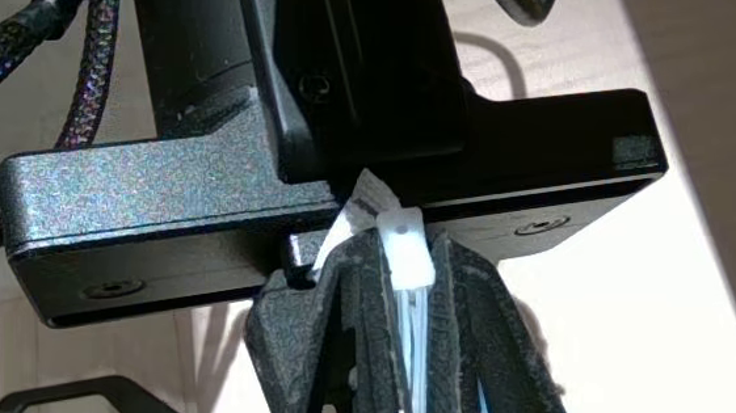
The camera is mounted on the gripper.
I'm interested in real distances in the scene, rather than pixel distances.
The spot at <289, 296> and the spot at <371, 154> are 3 centimetres apart.
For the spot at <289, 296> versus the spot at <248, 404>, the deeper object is the spot at <248, 404>.
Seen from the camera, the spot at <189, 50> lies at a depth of 17 centimetres.
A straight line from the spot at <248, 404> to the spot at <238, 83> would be 18 centimetres long.
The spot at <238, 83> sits 16 centimetres from the camera.
